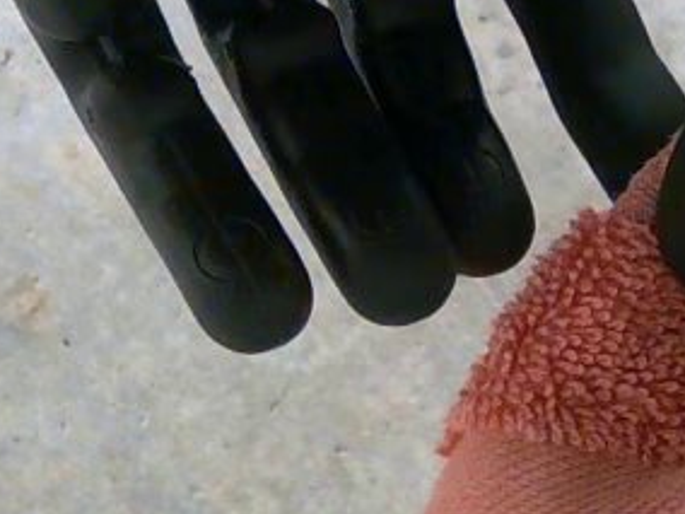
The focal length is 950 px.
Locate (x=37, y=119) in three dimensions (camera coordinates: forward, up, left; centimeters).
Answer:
(65.6, 8.6, 19.1)

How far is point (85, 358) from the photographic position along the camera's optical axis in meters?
0.629

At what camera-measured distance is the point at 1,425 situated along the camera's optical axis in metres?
0.619

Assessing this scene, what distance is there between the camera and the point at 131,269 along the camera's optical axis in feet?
2.103

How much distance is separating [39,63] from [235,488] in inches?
11.90

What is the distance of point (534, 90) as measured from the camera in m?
0.679

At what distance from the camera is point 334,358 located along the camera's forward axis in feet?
2.088

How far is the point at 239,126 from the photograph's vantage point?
2.181ft

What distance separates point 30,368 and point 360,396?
206 millimetres

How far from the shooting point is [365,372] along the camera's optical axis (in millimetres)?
636

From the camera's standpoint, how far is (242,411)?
62.7 cm

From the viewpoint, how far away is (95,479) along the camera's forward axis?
61.5 cm

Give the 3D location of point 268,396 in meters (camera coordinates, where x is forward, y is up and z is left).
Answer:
(0.629, -0.092, 0.046)

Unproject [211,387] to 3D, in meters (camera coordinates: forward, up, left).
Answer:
(0.629, -0.085, 0.083)

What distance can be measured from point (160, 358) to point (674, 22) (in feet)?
1.446
